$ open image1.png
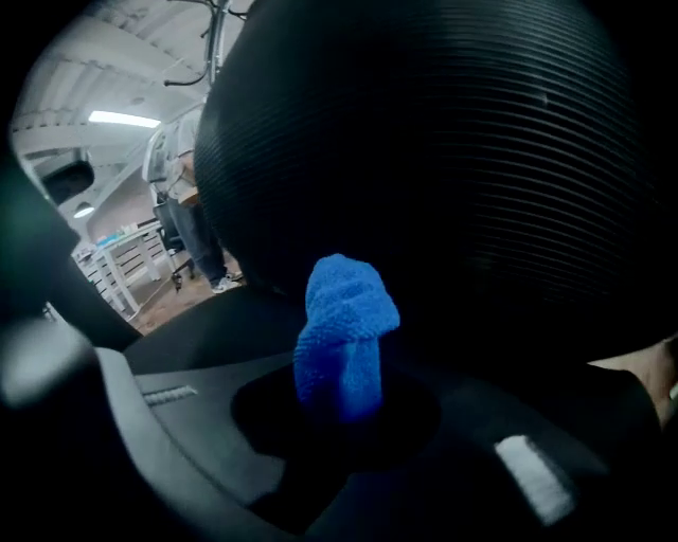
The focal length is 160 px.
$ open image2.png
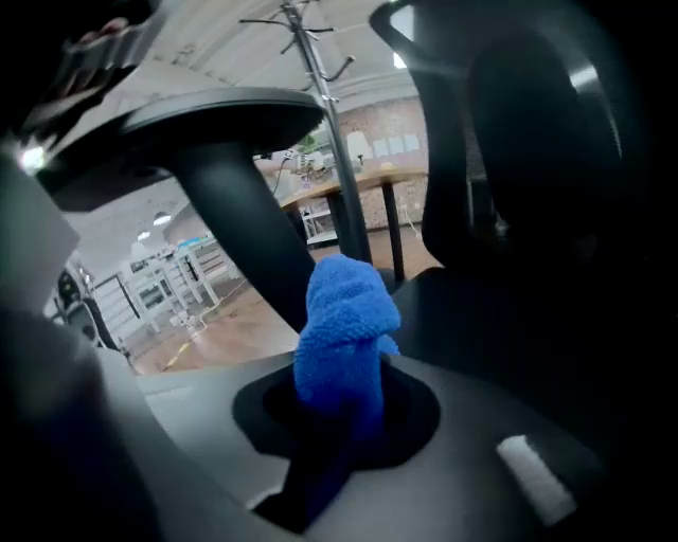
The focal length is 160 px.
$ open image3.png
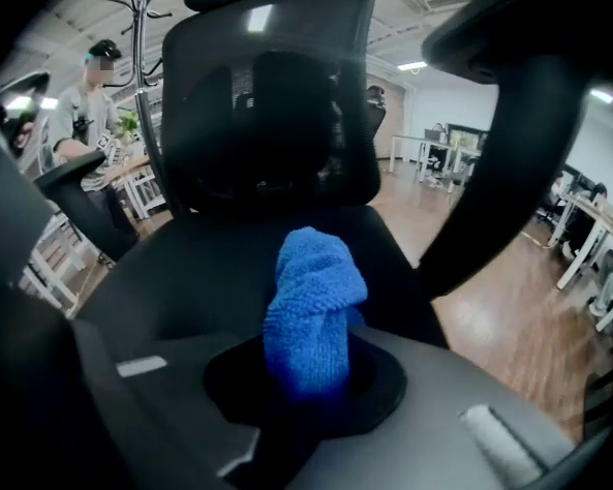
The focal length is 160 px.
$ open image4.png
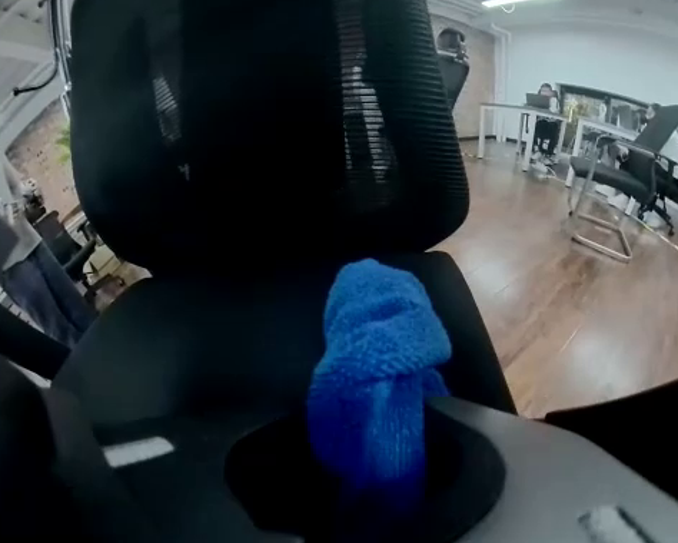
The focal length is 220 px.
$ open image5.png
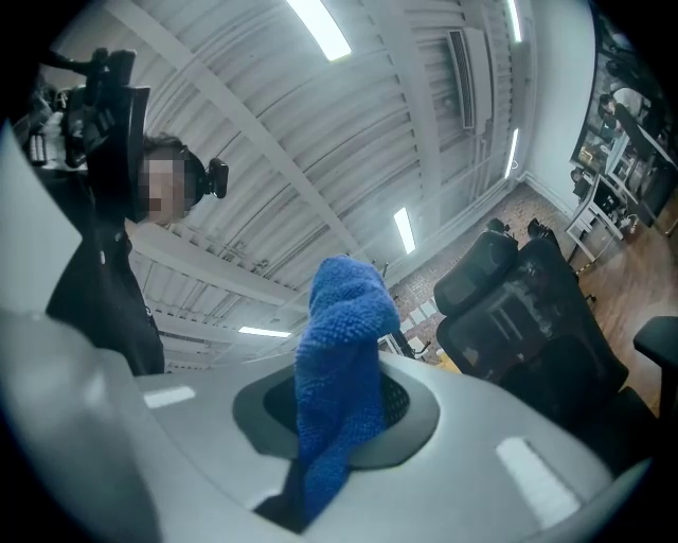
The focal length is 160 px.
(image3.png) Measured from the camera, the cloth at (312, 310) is 69mm away.
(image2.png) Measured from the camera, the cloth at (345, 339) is 71mm away.
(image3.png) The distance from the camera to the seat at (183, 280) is 201mm.
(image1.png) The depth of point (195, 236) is 905mm.
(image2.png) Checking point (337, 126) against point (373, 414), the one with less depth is point (373, 414).
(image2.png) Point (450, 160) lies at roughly 136mm from the camera.
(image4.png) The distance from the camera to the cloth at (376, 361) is 74mm.
